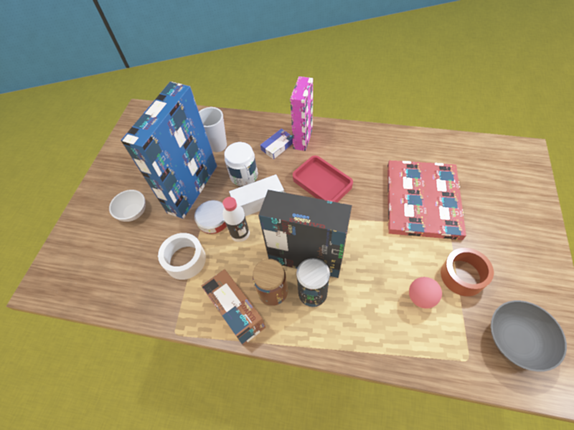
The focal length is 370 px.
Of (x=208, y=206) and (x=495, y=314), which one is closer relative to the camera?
(x=495, y=314)

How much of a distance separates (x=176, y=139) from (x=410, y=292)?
2.015ft

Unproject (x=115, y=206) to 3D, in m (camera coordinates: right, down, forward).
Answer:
(-0.452, -0.022, 0.967)

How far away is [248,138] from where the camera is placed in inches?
43.25

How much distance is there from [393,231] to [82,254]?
77.7 cm

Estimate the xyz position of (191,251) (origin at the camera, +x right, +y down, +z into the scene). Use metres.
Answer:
(-0.236, 0.092, 0.908)

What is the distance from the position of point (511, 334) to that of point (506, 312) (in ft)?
0.147

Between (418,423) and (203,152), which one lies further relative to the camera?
(418,423)

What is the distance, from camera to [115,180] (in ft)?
3.420

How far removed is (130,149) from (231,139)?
393 millimetres

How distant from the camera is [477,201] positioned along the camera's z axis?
3.078ft

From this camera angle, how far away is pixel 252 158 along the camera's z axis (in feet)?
3.109

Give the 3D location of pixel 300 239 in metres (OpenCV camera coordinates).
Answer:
(0.028, 0.050, 0.734)

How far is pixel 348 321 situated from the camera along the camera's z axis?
797mm

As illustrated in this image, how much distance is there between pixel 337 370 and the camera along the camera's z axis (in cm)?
74.7

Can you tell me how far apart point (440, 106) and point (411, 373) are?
83.62 inches

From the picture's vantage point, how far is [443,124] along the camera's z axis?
233.8 cm

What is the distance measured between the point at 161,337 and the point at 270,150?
55.9cm

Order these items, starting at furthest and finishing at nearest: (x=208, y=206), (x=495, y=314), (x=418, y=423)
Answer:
(x=418, y=423), (x=208, y=206), (x=495, y=314)

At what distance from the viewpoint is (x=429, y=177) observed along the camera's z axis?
3.139 feet

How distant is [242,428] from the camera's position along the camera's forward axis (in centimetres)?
151.1

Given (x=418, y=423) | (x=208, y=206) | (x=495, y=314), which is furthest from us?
(x=418, y=423)

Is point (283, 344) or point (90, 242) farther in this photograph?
point (90, 242)
